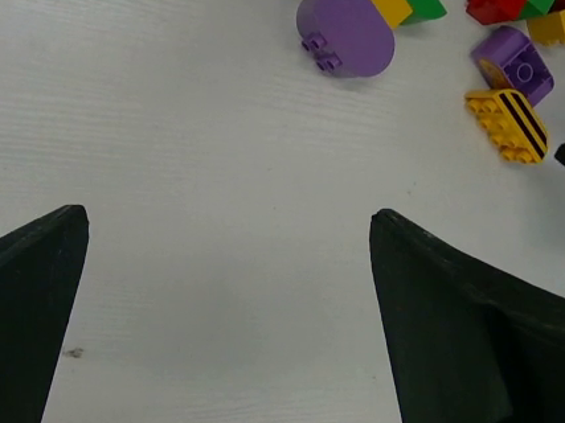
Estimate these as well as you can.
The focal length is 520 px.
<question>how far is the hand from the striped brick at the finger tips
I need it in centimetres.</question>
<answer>approximately 27.6 centimetres</answer>
